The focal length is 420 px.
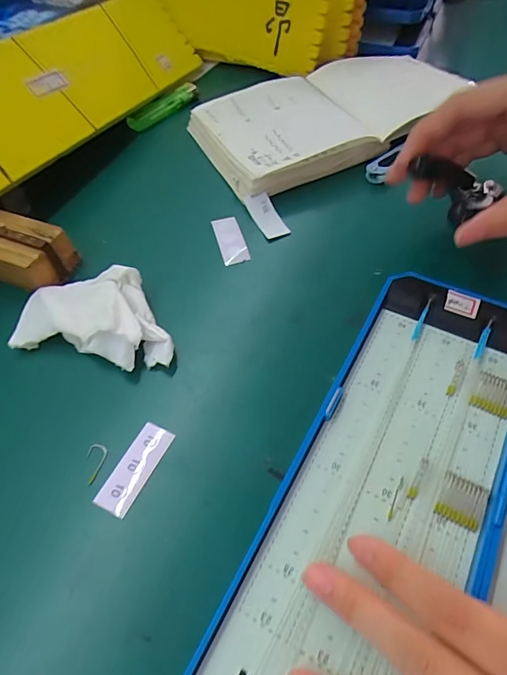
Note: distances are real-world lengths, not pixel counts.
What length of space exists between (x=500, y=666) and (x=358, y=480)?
0.082 metres

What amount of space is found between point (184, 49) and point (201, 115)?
0.140 metres

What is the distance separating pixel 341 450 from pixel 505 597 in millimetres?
86

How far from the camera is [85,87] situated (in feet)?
1.113

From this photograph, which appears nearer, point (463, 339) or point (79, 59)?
point (463, 339)

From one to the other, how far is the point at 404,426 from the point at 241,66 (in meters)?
0.414

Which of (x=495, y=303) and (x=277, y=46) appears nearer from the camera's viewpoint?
(x=495, y=303)

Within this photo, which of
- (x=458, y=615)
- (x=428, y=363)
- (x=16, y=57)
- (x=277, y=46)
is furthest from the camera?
(x=277, y=46)

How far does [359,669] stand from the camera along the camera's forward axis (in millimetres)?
160

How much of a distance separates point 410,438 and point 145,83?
37.5 cm

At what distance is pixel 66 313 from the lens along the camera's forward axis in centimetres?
25.3

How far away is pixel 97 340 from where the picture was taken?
0.788 ft

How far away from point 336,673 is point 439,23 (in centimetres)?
63.7

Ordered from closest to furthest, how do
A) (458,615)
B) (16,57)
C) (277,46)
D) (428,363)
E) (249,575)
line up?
(458,615), (249,575), (428,363), (16,57), (277,46)

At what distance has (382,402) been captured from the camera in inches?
8.74

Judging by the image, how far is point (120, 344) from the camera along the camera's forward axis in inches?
9.30

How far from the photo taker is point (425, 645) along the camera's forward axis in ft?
0.460

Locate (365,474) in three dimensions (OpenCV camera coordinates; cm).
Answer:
(5.4, 6.6, 20.2)

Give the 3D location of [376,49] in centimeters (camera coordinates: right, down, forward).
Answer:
(13.1, -30.7, 44.4)

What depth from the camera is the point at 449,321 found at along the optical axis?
24.3 cm

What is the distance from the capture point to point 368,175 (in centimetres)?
32.7

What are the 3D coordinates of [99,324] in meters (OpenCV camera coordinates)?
(-0.090, -0.007, 0.242)

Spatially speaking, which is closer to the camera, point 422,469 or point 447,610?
point 447,610
